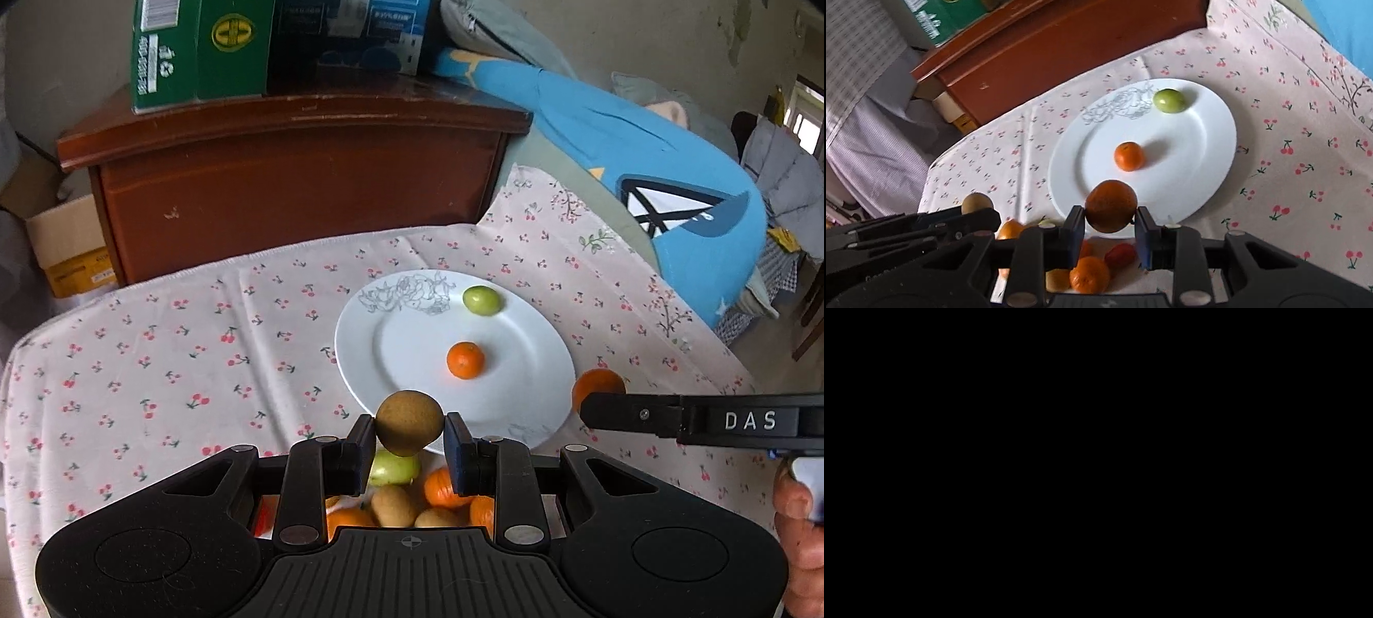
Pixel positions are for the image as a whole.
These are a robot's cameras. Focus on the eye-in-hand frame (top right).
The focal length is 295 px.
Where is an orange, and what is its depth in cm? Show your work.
Pixel: (1111, 205)
Edge pixels: (1111, 179), (1111, 232)
Apparent size = 232 - 179 = 53 px
True size ~ 2.7 cm
Distance = focal length * true size / apparent size = 295 * 2.7 / 53 = 15.0 cm
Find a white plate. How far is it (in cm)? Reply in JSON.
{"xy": [1207, 151], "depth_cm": 26.8}
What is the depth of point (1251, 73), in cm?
31.7
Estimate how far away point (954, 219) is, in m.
0.155
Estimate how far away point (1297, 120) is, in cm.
25.1
